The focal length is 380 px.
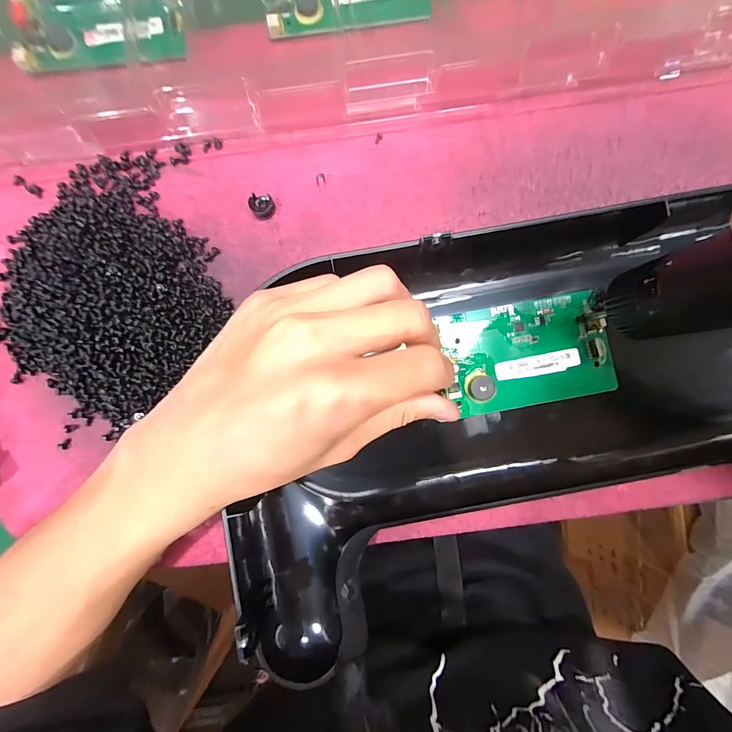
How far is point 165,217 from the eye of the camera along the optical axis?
0.768ft

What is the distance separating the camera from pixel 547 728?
243 millimetres

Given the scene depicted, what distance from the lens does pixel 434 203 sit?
9.35 inches

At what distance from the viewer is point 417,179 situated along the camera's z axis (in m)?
0.239

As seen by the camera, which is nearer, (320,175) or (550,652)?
(320,175)

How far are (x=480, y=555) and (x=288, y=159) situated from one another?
0.381 metres

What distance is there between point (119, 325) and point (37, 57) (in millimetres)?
180

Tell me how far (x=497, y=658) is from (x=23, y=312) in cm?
40.3

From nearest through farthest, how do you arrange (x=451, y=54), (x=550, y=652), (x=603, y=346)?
(x=603, y=346), (x=451, y=54), (x=550, y=652)

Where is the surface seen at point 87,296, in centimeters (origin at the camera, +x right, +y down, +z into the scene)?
(-15.6, -3.9, 21.2)

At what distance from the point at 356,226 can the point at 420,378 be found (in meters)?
0.136

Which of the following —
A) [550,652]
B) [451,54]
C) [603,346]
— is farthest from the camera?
[550,652]

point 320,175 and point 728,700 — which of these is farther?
point 728,700

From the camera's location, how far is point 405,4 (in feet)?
0.802

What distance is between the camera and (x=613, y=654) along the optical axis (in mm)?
274

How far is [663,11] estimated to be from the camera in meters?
0.241

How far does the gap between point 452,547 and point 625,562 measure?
36.8cm

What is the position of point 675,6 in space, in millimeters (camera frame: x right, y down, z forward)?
(195, -227, 240)

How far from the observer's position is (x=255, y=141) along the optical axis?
0.787 feet

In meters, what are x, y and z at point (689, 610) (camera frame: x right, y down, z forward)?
(0.367, 0.278, 0.430)

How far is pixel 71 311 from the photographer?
0.212 m

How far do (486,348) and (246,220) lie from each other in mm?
166
